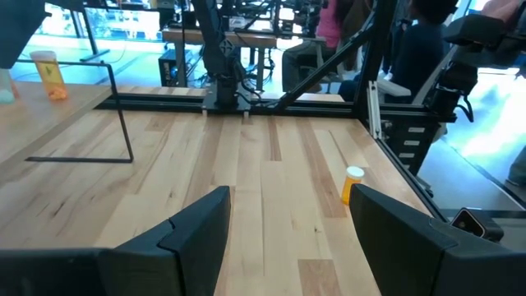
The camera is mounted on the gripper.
> In order to align with the white cap at pixel x=355, y=172, should the arm translate left or right?
right
> In the wrist cam, what up/down offset separates the end effector's pointing axis from the bottle at pixel x=44, y=57?
5.3 centimeters up
> How far forward of the tool tip is the white cap at pixel x=355, y=172, along the tool axis?
28.3 centimeters
